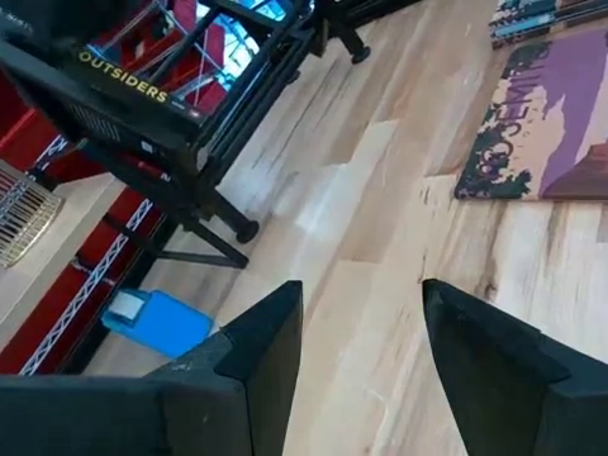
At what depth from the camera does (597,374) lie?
5.7cm

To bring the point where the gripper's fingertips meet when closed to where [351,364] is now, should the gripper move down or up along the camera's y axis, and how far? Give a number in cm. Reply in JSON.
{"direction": "down", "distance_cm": 7.0}

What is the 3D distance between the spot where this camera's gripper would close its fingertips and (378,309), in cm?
18.4

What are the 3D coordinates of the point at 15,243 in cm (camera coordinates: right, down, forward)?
(-26.4, 1.5, 38.2)

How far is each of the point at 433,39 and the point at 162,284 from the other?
0.434 metres

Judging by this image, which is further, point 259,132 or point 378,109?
point 259,132

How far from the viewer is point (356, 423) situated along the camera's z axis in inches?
9.56

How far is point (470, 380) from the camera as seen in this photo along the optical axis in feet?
0.253

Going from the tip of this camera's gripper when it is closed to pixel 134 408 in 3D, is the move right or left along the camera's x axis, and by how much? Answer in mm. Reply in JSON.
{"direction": "left", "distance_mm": 29}

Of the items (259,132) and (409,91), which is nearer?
(409,91)

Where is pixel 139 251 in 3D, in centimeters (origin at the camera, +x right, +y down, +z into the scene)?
(-22.9, 3.3, 58.0)

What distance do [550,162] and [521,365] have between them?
0.819 feet

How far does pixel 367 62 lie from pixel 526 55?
22.9 centimetres

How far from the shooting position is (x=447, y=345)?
8.8 cm

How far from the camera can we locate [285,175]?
1.597ft

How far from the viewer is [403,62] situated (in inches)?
18.77

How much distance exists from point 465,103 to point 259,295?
10.06 inches

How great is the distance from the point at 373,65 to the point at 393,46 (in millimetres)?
35

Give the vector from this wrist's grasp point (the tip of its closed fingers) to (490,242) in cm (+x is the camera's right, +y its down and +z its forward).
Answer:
(10.7, -1.1, 15.1)

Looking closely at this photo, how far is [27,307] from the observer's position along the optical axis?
1.018 feet

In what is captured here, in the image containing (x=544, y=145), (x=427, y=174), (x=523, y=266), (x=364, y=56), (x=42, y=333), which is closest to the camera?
(x=523, y=266)

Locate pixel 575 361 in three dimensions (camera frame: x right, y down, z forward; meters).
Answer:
(0.042, 0.021, 0.061)

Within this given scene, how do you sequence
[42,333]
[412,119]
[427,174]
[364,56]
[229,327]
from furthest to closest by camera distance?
[42,333], [364,56], [412,119], [427,174], [229,327]

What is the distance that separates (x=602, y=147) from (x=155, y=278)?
0.489m

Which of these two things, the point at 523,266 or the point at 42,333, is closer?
the point at 523,266

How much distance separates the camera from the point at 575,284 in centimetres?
21.2

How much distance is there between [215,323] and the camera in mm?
396
